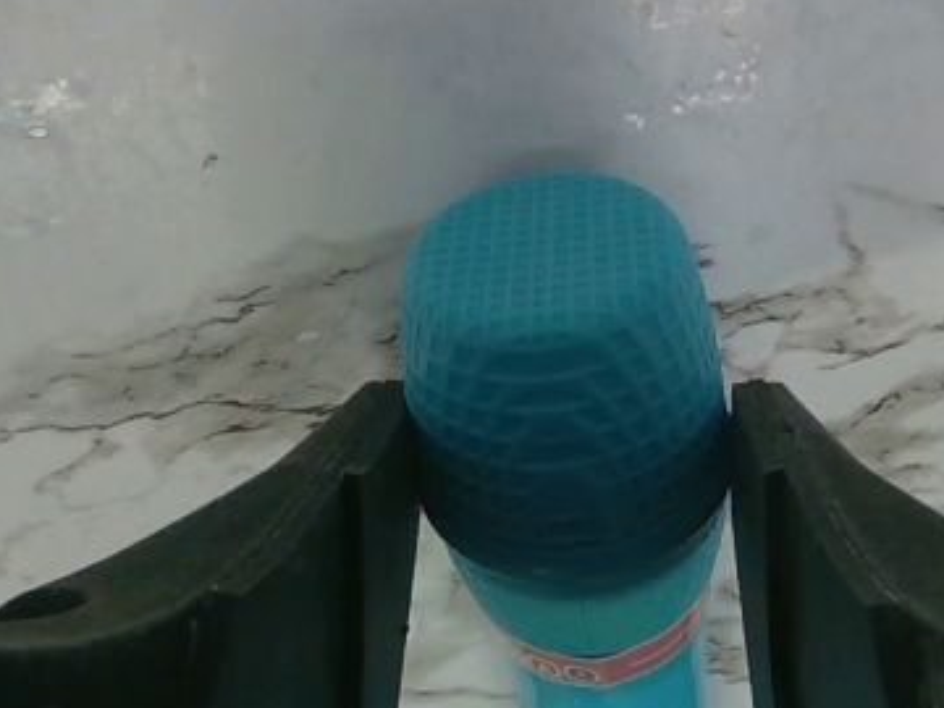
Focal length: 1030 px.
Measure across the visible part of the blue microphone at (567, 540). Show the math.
Real size ≈ 3.6 cm
Opposite edges: (454, 554), (719, 523)
Size in pixels = √((719 - 454)² + (554 - 523)²) = 267 px
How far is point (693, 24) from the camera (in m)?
0.14
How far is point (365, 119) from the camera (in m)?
0.14
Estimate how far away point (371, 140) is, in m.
0.14
